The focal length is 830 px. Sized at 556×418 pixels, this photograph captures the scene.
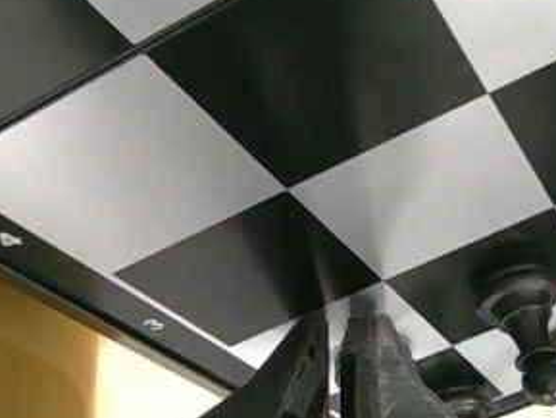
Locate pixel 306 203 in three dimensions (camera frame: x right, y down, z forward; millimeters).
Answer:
(5, -1, 122)

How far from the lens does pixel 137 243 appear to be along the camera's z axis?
0.411 ft

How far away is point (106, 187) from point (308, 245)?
0.107ft

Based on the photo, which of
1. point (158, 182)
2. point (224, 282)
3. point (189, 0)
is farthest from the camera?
point (224, 282)

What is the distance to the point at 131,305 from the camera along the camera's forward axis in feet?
0.452

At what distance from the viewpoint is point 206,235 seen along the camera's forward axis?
0.125m

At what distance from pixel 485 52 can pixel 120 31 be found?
44mm

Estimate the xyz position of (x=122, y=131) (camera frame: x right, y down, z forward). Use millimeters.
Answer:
(-19, -10, 106)

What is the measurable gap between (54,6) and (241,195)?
0.128 ft

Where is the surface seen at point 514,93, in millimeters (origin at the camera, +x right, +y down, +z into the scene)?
(32, -16, 108)

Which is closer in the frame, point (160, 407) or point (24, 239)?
point (24, 239)

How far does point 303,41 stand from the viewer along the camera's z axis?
0.320 feet

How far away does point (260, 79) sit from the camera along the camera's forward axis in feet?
0.334

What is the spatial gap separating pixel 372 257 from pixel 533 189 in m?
0.028

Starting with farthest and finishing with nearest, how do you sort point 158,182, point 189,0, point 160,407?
point 160,407 → point 158,182 → point 189,0

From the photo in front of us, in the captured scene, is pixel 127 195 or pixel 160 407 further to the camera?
pixel 160 407

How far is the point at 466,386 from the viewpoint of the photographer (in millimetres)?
180

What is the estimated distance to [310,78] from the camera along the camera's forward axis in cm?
10.2

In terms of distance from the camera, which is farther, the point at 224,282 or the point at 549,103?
the point at 224,282

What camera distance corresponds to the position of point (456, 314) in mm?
153

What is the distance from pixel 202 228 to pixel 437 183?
0.035 metres

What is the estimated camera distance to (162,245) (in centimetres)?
12.6

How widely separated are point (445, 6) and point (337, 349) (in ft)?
0.247
